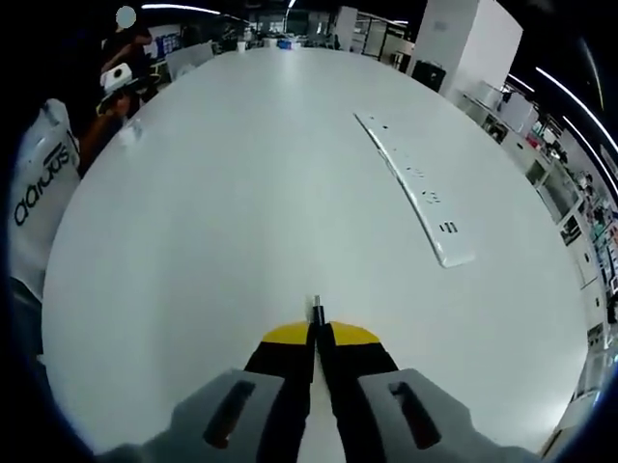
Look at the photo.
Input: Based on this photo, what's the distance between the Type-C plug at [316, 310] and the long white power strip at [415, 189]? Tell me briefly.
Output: Approximately 18.3cm.
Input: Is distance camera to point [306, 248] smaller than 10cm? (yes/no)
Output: No
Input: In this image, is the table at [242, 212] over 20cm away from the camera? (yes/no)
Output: No
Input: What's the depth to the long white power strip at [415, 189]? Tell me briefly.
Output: 22.2cm or so.
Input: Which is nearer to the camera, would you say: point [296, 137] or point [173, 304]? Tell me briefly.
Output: Point [173, 304] is the nearer one.
